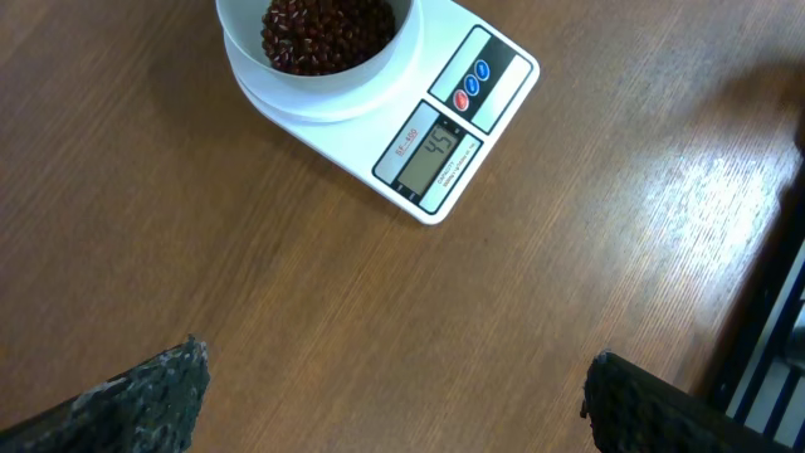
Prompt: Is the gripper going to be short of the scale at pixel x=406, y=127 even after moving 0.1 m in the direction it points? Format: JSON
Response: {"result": true}

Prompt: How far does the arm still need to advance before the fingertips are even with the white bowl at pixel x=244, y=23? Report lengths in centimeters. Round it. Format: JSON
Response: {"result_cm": 22}

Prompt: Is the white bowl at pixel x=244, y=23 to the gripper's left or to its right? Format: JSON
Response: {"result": "left"}

